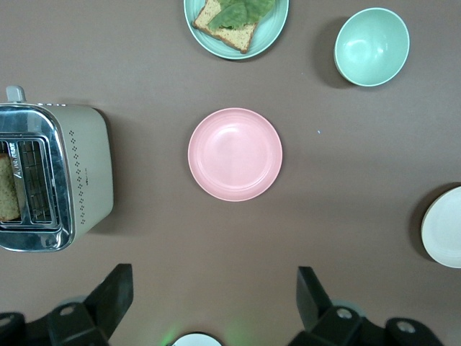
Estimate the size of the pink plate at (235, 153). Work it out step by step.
Actual span ~ 20.3 cm
Edges: (187, 154), (282, 154)
Span in the image = 282 - 187 = 95 px
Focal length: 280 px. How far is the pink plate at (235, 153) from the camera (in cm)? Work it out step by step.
Depth = focal length * actual span / span in the image = 280 * 20.3 / 95 = 59.8 cm
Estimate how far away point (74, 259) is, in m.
0.67
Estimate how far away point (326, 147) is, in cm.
60.2
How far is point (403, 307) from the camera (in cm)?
67.7
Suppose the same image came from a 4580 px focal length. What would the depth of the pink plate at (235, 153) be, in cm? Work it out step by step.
Depth = focal length * actual span / span in the image = 4580 * 20.3 / 95 = 978.7 cm
